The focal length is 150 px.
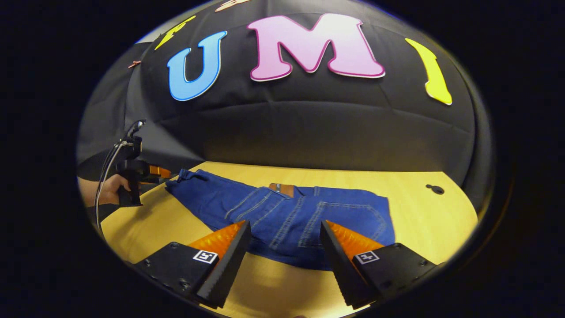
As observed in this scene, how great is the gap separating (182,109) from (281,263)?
2.130 ft

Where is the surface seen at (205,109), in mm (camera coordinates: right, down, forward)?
(-279, -215, 417)

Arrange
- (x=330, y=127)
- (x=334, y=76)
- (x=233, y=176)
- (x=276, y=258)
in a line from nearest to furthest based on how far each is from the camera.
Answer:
(x=276, y=258) < (x=334, y=76) < (x=330, y=127) < (x=233, y=176)

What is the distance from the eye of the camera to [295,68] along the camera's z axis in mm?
289

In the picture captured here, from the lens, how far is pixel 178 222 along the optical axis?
23.1 cm

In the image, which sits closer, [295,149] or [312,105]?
[312,105]

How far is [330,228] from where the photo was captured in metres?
0.124

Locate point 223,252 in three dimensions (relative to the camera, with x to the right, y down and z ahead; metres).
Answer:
(-0.045, 0.076, 0.079)

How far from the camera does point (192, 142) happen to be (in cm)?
53.9

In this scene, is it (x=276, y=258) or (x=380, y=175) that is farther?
(x=380, y=175)

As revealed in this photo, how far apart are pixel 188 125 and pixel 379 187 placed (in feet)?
2.394

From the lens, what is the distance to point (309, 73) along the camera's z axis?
0.290m

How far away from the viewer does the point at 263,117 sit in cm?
39.4

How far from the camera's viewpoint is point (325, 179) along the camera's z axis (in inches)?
15.58

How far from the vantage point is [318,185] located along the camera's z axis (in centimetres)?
37.6

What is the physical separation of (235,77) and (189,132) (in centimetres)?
34.9

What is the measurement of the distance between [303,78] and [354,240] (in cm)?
38.1
